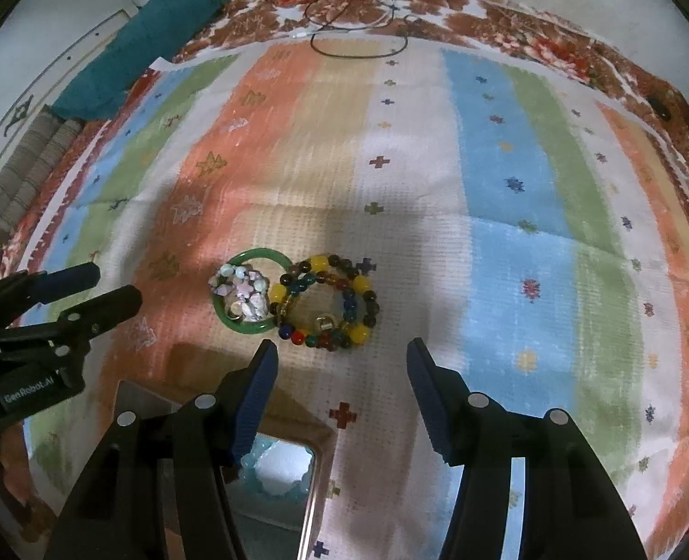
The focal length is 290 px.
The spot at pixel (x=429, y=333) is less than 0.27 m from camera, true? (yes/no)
Yes.
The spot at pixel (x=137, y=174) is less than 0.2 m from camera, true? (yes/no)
No.
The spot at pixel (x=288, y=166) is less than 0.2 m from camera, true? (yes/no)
No.
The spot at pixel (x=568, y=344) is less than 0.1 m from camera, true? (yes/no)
No.
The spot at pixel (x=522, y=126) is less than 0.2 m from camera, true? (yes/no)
No.
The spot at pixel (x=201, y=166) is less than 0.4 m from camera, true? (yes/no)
Yes.
